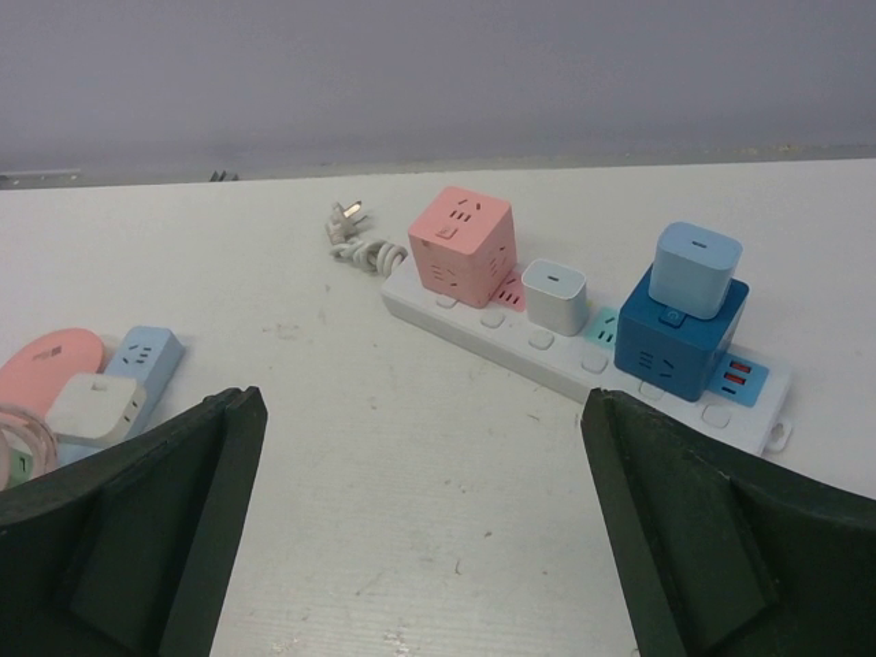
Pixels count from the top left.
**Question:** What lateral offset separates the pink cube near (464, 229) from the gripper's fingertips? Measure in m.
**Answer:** 0.026m right

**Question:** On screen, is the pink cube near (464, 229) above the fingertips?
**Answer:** Yes

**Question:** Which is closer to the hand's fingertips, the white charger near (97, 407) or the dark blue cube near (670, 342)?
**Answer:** The dark blue cube

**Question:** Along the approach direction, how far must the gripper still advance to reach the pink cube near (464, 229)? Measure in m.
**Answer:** 0.251m

